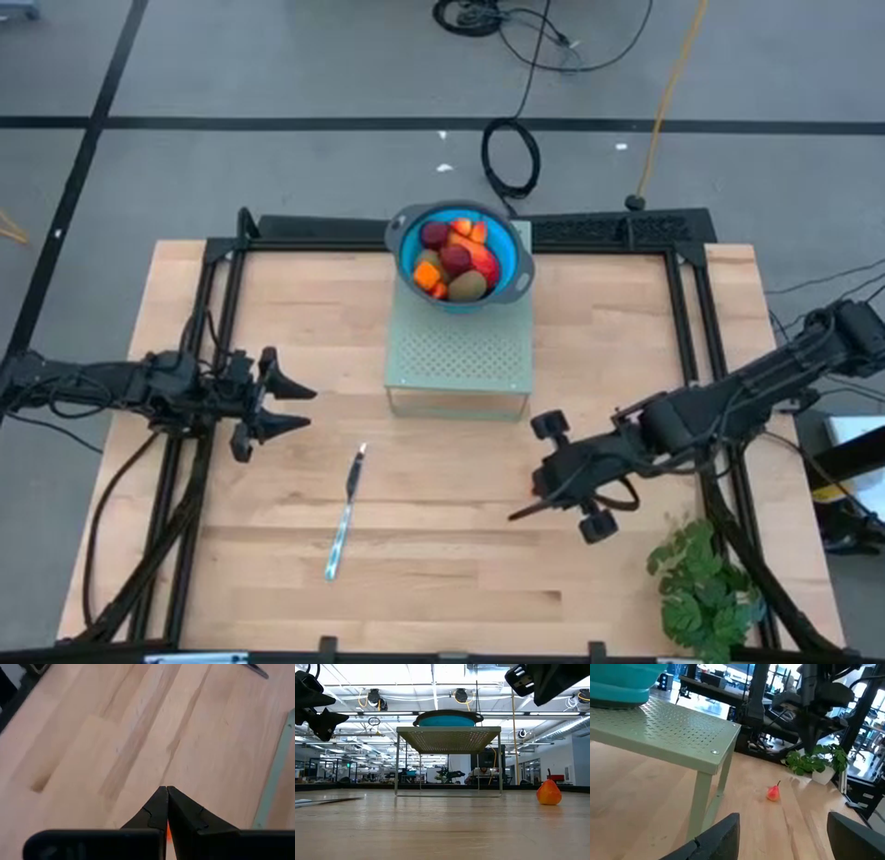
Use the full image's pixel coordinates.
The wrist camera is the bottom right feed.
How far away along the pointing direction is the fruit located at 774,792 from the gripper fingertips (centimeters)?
36.4
